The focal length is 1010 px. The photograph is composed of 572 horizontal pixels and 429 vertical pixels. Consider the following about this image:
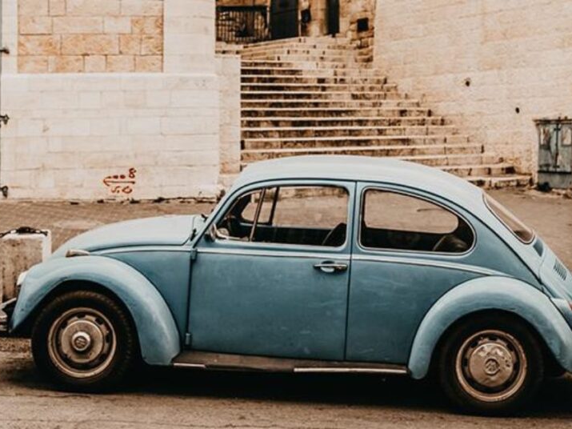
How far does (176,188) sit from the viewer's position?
15055 millimetres

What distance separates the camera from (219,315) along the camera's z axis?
5949 millimetres

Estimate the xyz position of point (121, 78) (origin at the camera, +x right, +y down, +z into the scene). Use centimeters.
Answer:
(-243, -200, 1490)

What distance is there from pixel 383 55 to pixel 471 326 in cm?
1606

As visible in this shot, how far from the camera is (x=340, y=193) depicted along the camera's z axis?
241 inches

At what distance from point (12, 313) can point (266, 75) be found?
44.7 ft

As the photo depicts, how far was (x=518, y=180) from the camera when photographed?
17386mm

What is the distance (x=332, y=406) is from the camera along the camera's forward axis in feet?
19.5

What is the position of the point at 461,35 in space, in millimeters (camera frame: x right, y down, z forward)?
(3328, -3396, 19111)

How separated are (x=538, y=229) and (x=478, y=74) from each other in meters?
6.41

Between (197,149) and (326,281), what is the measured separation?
946 cm

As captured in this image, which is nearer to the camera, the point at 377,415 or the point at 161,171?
the point at 377,415

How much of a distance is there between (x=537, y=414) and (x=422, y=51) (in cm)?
1497

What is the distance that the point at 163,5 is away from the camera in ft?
49.3

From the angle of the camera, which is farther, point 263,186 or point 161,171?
point 161,171

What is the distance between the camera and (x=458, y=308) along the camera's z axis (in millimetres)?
5667

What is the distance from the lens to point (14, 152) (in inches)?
581

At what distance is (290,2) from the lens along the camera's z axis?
83.5 feet

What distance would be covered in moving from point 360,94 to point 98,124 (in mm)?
6553

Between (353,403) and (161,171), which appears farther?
(161,171)

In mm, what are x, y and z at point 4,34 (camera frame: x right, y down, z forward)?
(-4115, -2625, 14765)
